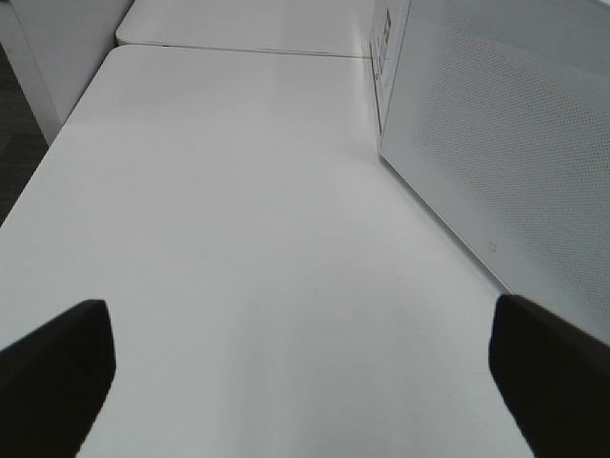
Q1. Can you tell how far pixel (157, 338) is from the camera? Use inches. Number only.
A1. 15.1

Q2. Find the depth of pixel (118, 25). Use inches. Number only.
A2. 28.5

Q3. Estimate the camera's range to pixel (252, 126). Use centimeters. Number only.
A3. 57.4

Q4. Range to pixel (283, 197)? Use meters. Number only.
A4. 0.495

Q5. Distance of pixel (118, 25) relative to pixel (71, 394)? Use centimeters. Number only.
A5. 73.7

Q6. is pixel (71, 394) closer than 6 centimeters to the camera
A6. no

